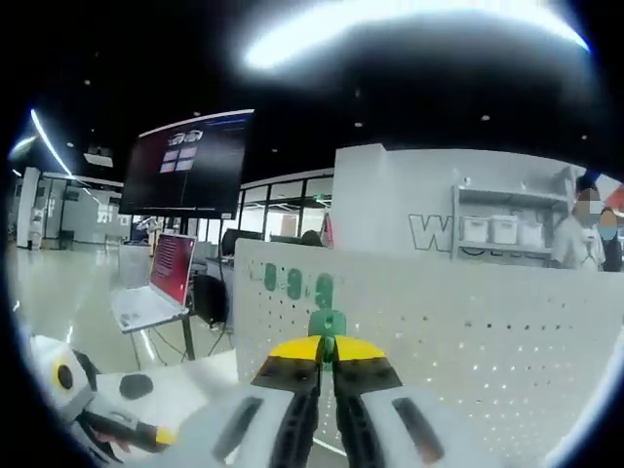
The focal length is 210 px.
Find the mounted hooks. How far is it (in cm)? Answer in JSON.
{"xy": [292, 283], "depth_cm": 29.2}
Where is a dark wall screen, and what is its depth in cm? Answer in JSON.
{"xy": [186, 161], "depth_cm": 52.0}
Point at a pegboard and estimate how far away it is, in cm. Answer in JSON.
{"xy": [468, 331], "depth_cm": 16.3}
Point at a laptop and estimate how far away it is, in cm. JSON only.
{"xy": [161, 283], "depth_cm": 59.6}
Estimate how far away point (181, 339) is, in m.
1.602
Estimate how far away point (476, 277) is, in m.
0.166
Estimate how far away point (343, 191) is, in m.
2.942
